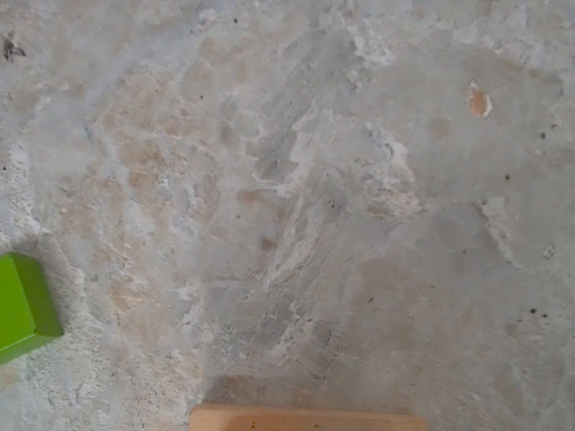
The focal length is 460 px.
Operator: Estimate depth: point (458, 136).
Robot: 171mm
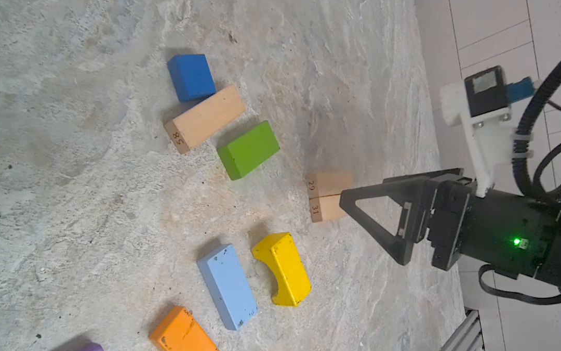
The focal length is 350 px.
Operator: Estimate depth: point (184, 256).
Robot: 267mm
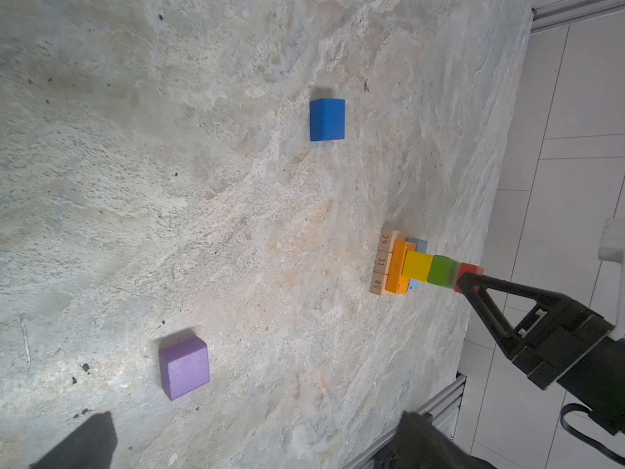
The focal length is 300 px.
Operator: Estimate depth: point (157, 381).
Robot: 188mm
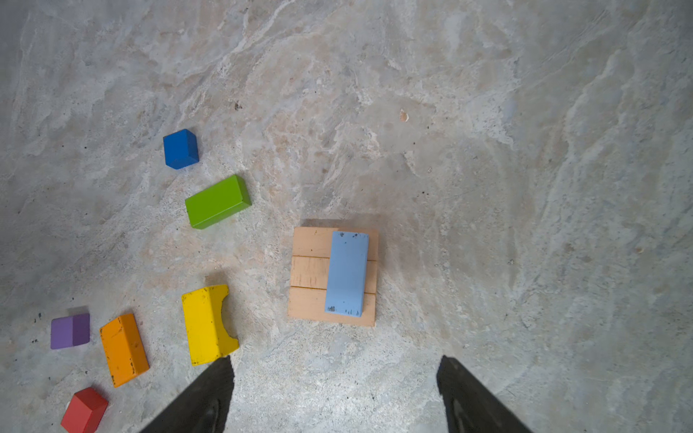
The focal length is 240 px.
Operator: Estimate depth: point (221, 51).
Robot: 278mm
